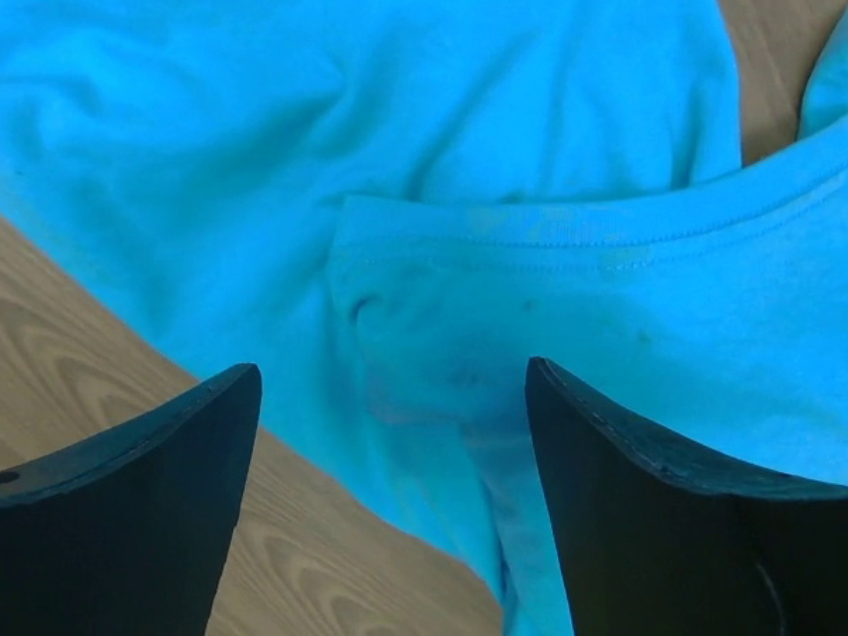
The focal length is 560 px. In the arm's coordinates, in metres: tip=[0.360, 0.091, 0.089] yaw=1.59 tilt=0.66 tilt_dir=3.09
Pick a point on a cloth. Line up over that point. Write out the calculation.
Cloth: pixel (199, 130)
Going straight down, the gripper lands at: (390, 344)
Offset right in the picture ~ -0.057 m
Offset up in the picture ~ 0.066 m
Picture right, in the arm's axes = (cos(yaw), sin(yaw)) = (cos(1.59), sin(1.59)) = (-0.019, 1.000)
Picture up, in the arm's axes = (-sin(yaw), cos(yaw)) = (-1.000, -0.019)
Move = offset right * picture right + offset up * picture up = -0.057 * (-0.019, 1.000) + 0.066 * (-1.000, -0.019) = (-0.065, -0.058) m
New position = tip + move = (0.360, 0.091) + (-0.065, -0.058) = (0.295, 0.033) m
Distance to move = sqrt((-0.065)**2 + (-0.058)**2) = 0.087 m
Already lined up (within 0.02 m)? 0.087 >= 0.02, so no
